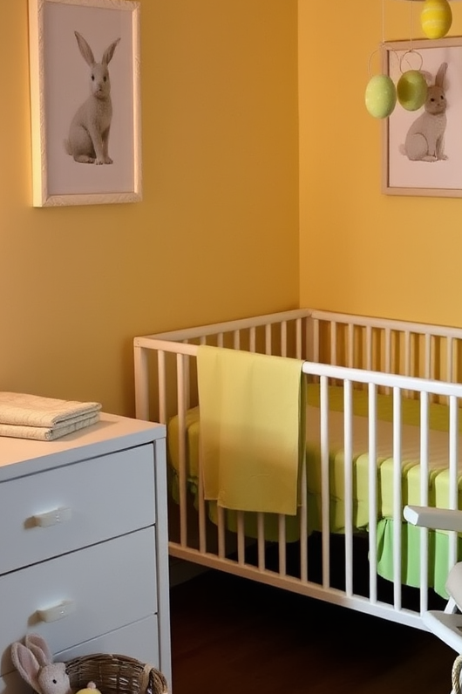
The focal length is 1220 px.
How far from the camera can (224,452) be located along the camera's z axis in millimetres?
2982

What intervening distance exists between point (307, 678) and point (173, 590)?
2.21ft

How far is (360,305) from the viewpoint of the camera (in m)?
3.62

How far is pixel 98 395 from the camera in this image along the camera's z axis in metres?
3.13

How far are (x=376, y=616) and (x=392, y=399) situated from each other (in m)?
0.55

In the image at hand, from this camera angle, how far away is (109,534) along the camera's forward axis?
96.3 inches

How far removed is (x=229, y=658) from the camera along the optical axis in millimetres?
3001

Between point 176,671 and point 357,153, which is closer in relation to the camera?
point 176,671

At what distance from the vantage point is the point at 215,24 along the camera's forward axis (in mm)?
3346

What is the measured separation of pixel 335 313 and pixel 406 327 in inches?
11.1

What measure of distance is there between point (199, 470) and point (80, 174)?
0.79 metres

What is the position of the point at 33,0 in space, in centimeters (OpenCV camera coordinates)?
(-46, -80, 279)

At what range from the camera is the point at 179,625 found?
3.21 m

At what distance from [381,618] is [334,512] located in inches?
13.6

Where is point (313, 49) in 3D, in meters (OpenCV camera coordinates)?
(0.25, -0.89, 3.61)

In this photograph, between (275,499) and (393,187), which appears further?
(393,187)

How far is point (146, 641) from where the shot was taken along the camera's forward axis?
8.35 ft

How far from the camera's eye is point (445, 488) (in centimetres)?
270

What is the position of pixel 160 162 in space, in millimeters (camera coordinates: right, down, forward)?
(-187, -492, 3233)

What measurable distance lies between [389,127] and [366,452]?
1.04m

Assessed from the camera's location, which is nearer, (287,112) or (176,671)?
(176,671)
